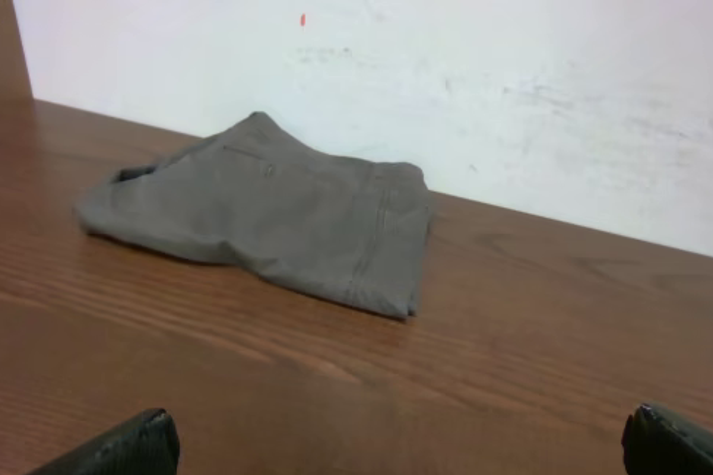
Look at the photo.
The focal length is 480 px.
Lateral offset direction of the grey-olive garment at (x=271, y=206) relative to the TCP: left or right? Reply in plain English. Should be left.
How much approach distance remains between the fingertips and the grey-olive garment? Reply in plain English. Close to 12.7in.
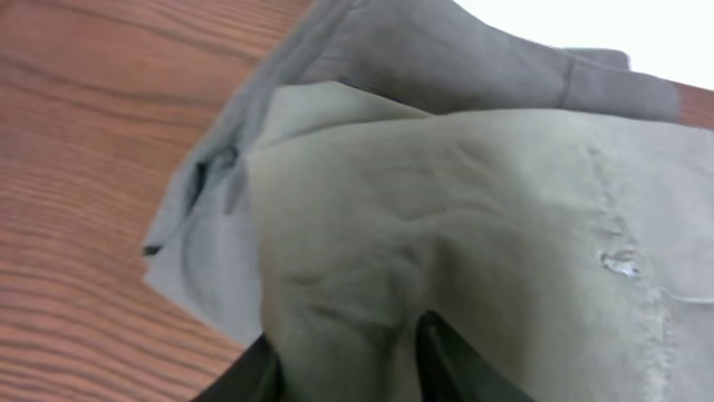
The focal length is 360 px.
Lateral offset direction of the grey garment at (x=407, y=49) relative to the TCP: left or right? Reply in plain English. Should be right.
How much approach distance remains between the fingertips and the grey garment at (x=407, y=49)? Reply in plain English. Close to 8.0in.
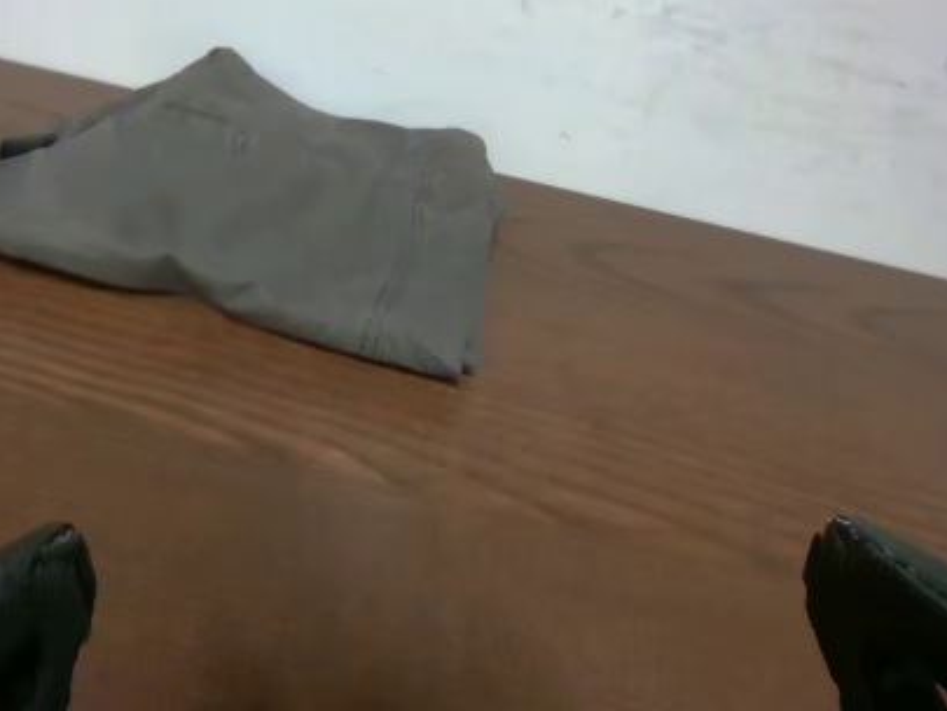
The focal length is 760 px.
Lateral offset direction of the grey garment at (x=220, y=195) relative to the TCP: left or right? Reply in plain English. Should be left.
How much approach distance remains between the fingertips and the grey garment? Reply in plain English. Close to 12.6in.
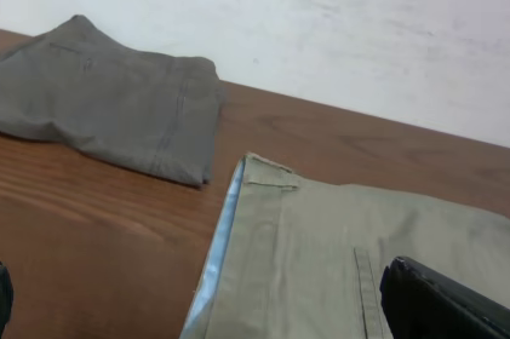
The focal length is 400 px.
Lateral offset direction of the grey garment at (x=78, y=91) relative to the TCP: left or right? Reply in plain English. Should be left.
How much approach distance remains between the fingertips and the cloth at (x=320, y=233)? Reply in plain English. Close to 8.5in.
